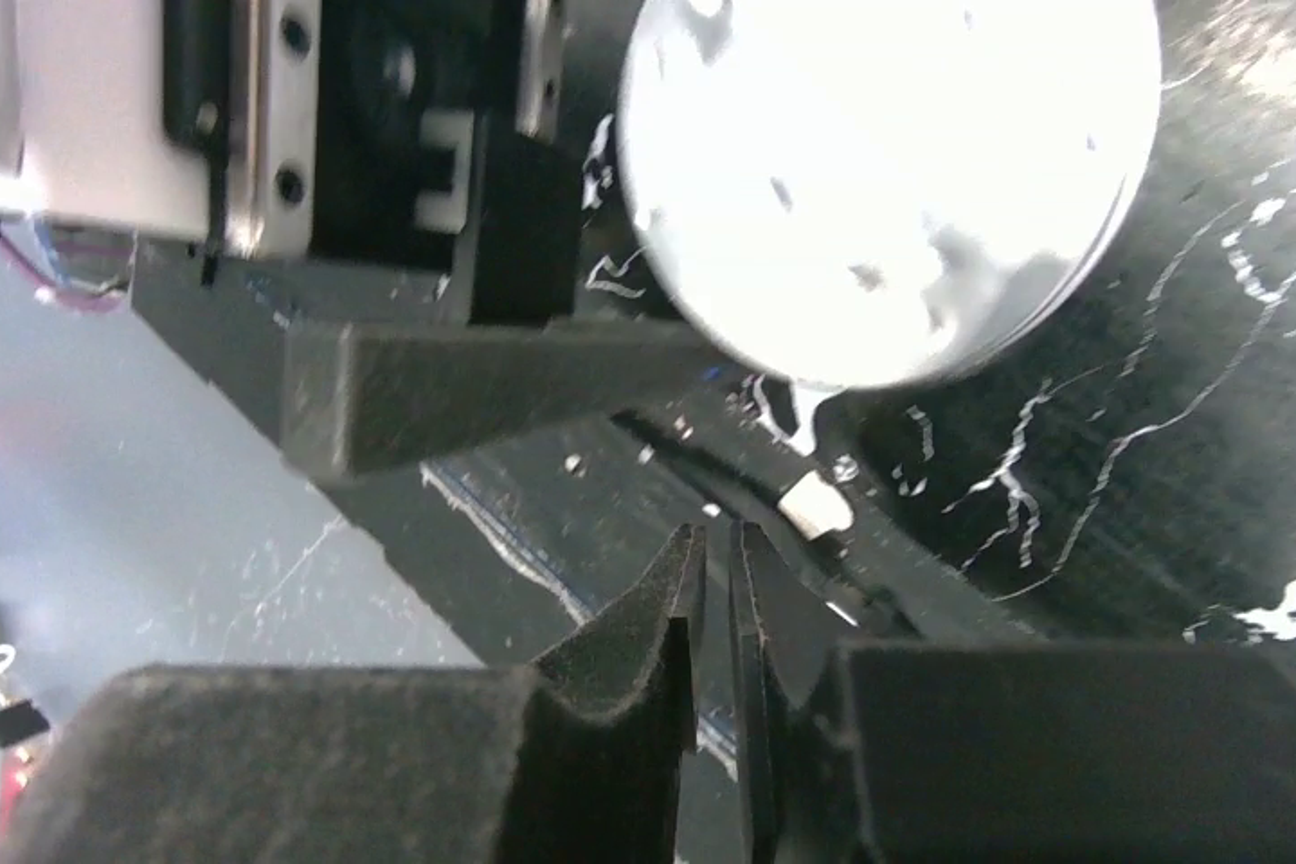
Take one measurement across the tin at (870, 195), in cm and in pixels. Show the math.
True span: about 8.1 cm
Edge pixels: (627, 195), (1133, 195)
Span in pixels = 1133 - 627 = 506 px
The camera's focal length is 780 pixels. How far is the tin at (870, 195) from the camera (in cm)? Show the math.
Depth = focal length * true span / span in pixels = 780 * 8.1 / 506 = 12.5 cm
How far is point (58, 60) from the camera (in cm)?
8.9
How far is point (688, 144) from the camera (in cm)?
13.0
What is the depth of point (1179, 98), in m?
0.153
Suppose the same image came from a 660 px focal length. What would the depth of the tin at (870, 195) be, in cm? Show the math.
Depth = focal length * true span / span in pixels = 660 * 8.1 / 506 = 10.6 cm
